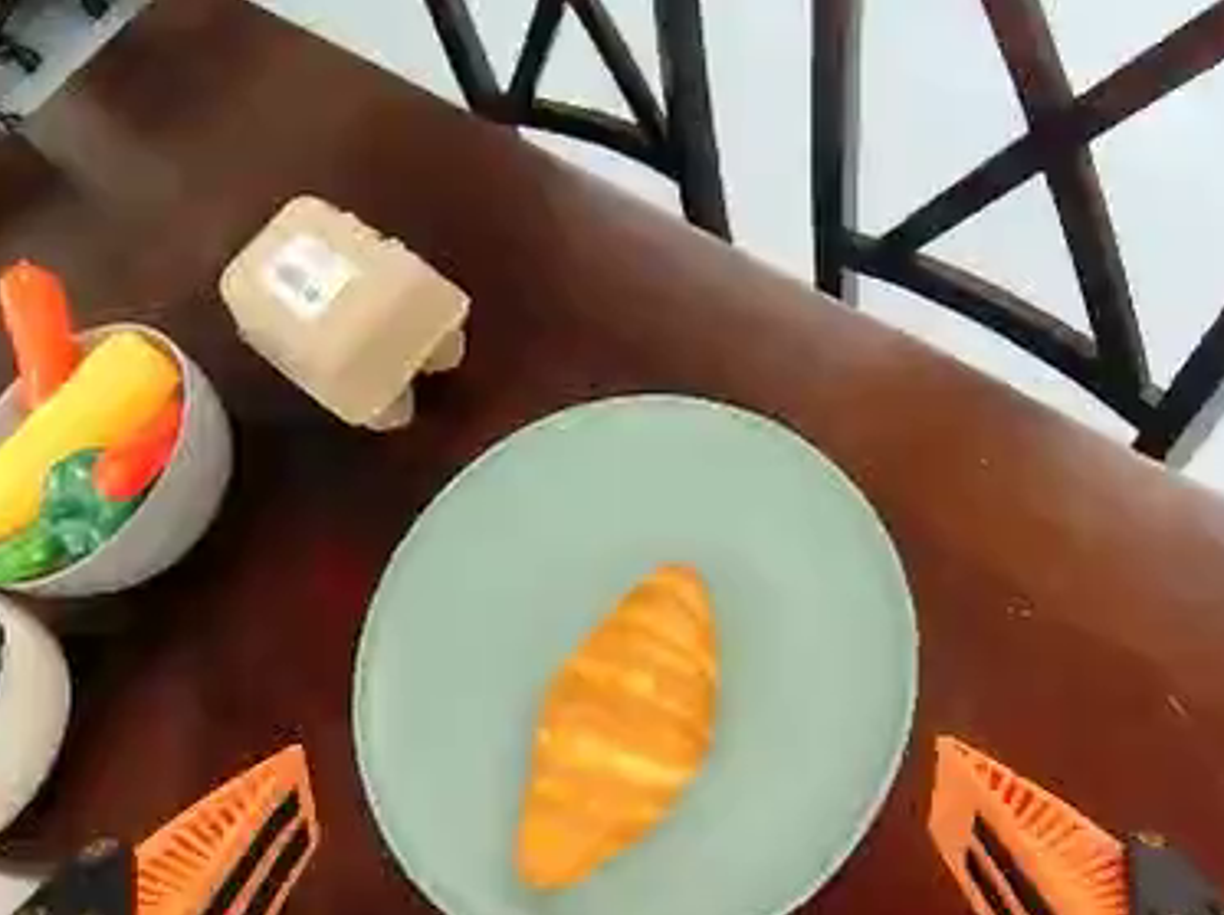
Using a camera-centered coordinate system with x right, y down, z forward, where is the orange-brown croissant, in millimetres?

-1, 61, 302

